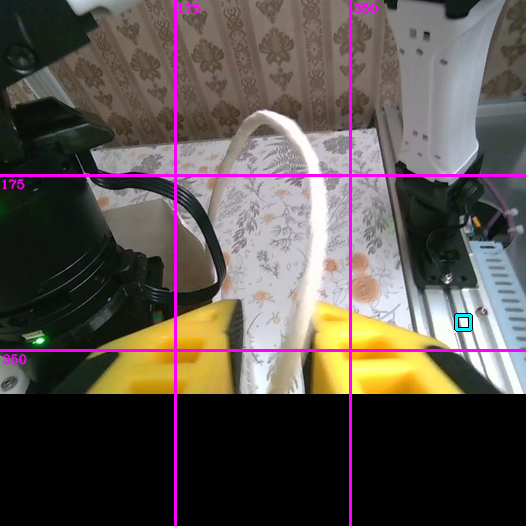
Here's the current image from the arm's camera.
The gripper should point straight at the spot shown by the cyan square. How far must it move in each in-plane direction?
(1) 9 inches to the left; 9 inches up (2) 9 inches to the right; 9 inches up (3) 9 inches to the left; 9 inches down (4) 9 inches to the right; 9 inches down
(4)
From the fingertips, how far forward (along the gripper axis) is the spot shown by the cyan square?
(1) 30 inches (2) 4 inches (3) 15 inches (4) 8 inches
(4)
